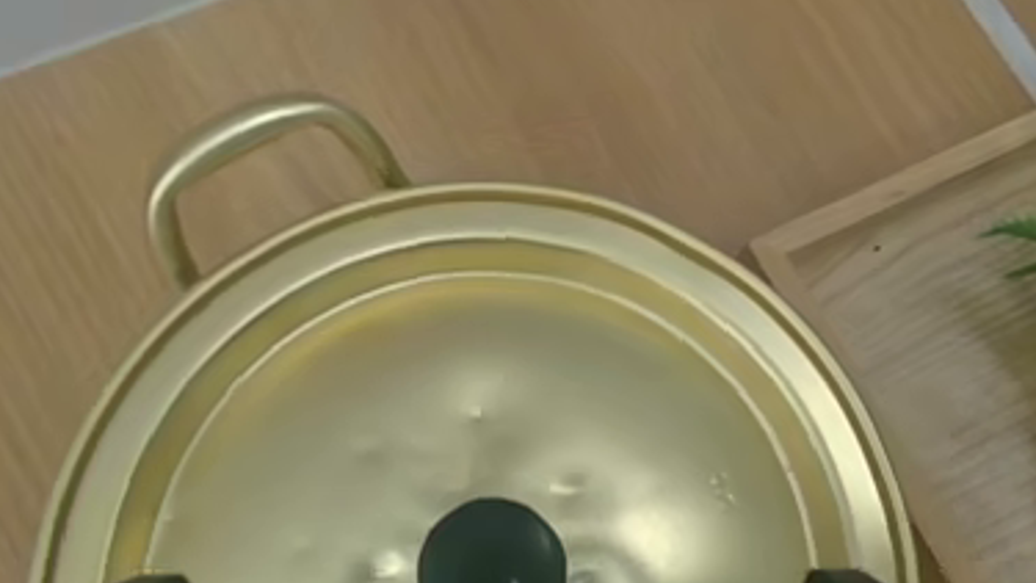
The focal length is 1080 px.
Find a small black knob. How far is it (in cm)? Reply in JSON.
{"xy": [493, 570], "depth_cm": 18.4}
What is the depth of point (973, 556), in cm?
28.9
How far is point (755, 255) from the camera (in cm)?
29.4
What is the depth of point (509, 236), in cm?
23.4
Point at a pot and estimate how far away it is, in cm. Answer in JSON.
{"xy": [493, 465], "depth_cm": 21.7}
